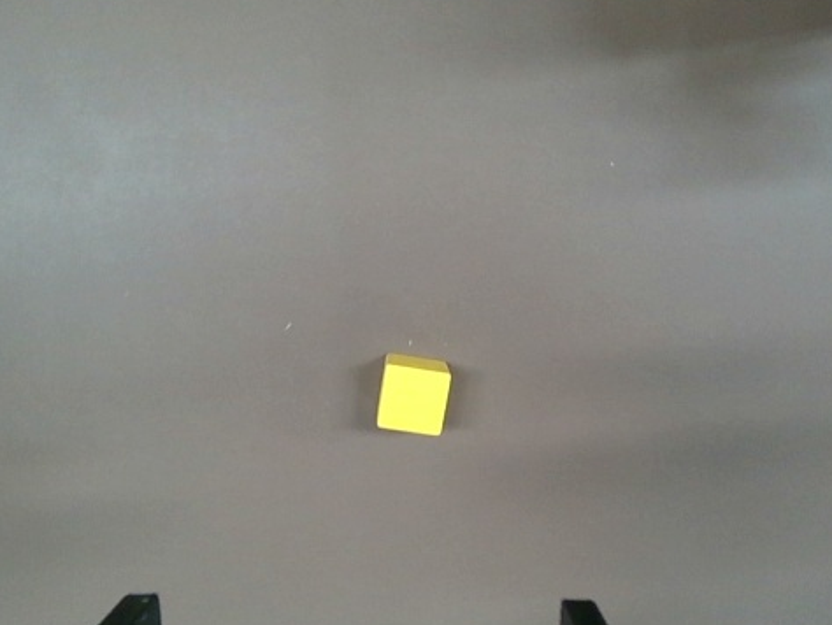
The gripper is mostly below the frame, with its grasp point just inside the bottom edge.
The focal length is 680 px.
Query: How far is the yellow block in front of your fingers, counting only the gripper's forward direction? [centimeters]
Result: 34.9
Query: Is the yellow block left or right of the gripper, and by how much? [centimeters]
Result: 1.8 to the right
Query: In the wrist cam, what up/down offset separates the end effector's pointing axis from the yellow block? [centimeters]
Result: 0.9 up
